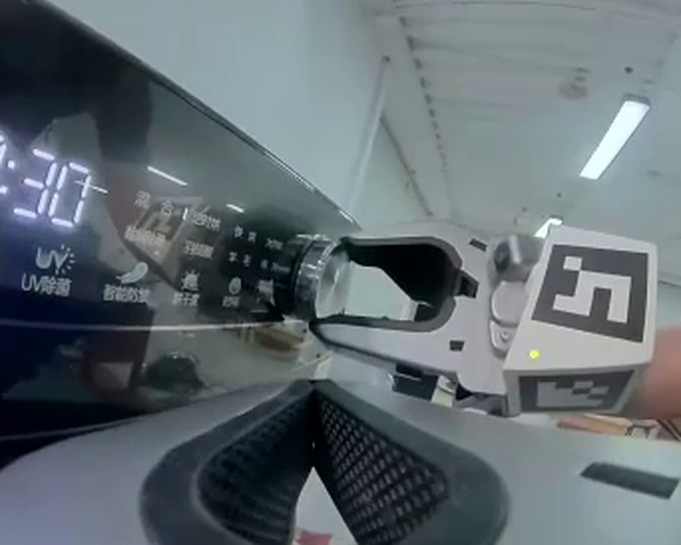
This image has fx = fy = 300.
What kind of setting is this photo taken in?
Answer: It is an indoor room with a white ceiling and long, bright overhead lights.
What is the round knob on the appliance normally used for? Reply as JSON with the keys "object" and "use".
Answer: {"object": "round knob", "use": "turning to select a setting or program on the appliance"}
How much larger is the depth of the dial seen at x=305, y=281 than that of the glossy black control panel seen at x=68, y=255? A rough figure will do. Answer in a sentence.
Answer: The dial seen at x=305, y=281 sits 12 centimetres further back.
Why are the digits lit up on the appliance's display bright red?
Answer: The lit digits on the display are not red; they are white.
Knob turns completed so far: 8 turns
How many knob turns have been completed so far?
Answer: 8 turns
